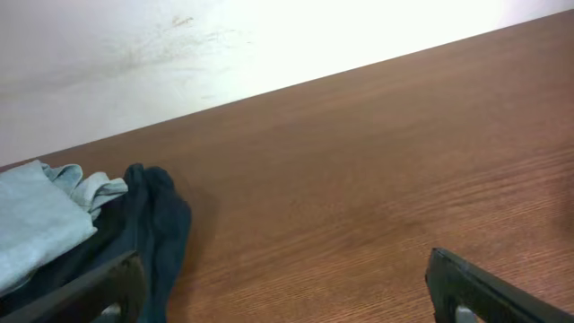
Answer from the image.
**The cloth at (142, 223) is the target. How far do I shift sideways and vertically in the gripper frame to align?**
15.3 cm left / 12.0 cm down.

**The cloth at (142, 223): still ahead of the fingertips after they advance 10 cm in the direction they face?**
Yep.

